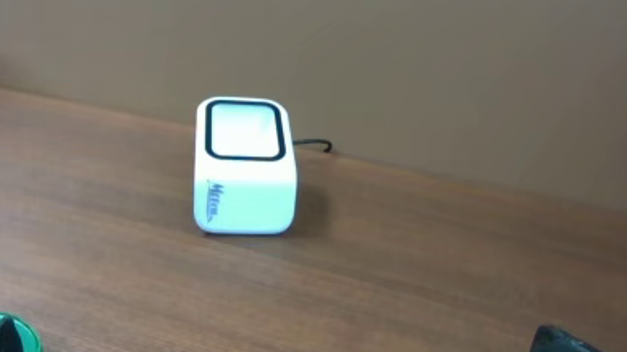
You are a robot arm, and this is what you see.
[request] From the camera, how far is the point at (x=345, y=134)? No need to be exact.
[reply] ~64 centimetres
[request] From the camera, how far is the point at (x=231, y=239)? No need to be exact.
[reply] ~46 centimetres
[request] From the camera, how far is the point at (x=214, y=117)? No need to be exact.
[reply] ~49 centimetres
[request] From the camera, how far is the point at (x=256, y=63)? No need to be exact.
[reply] ~62 centimetres
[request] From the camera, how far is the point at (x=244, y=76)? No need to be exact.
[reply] ~64 centimetres
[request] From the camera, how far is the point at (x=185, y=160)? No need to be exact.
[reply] ~58 centimetres
